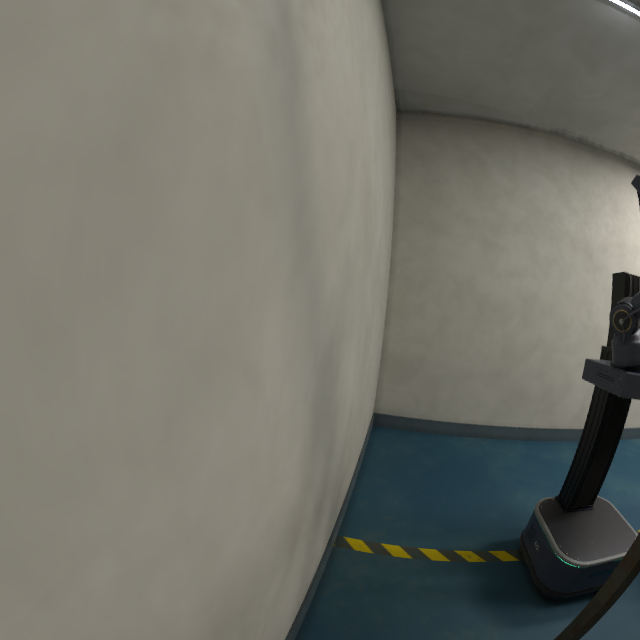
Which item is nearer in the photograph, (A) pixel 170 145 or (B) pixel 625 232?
(A) pixel 170 145

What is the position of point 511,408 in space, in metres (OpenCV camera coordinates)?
(1.599, 0.739, 2.083)

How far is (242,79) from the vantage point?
0.584ft

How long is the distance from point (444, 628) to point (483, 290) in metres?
2.191

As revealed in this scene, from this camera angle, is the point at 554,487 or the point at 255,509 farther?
the point at 554,487

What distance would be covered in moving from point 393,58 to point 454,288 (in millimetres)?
1817

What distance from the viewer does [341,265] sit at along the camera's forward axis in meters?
0.587

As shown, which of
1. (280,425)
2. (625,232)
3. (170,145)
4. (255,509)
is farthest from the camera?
(625,232)

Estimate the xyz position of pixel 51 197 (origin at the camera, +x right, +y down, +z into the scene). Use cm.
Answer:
(-10.5, -4.8, 7.7)

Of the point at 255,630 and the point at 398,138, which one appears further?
the point at 398,138

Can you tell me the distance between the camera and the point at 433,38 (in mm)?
1223

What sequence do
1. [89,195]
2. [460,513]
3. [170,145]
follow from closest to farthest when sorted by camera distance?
1. [89,195]
2. [170,145]
3. [460,513]

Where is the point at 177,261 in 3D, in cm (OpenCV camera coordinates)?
(-8.3, -3.4, 16.0)

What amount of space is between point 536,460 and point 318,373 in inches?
87.98

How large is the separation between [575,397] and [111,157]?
9.980ft

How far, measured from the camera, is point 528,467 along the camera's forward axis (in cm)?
160.2

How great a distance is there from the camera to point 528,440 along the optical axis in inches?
79.82

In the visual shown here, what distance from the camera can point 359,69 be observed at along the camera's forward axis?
583 millimetres

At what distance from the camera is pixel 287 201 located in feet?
0.985

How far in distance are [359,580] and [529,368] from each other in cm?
206.1

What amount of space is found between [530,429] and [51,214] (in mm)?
2899

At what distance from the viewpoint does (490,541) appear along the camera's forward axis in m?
0.978

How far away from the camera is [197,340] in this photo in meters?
0.188
